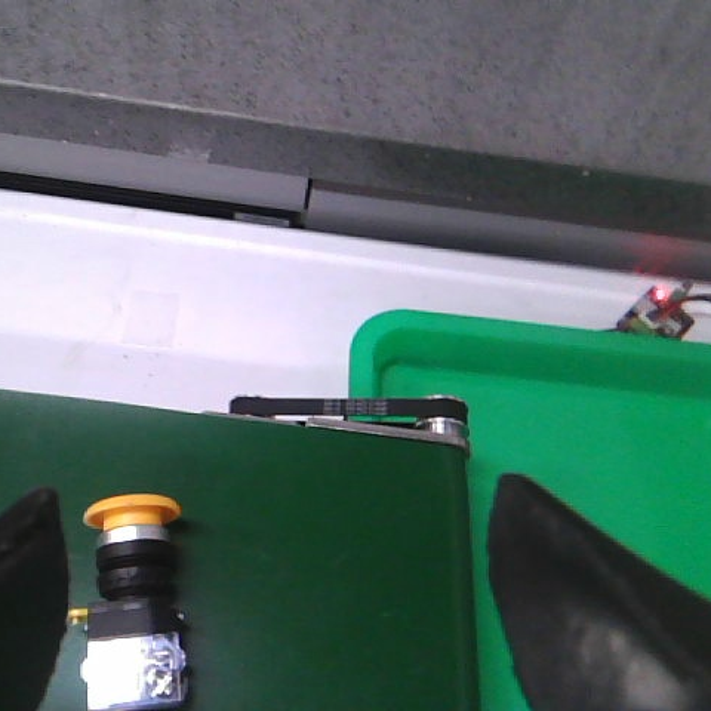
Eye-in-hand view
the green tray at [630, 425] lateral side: right
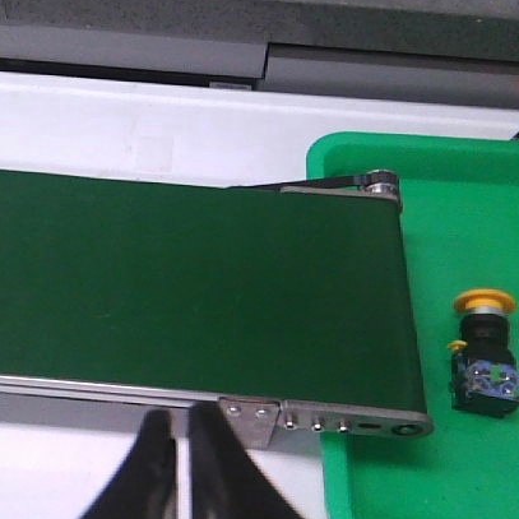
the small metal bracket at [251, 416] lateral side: right
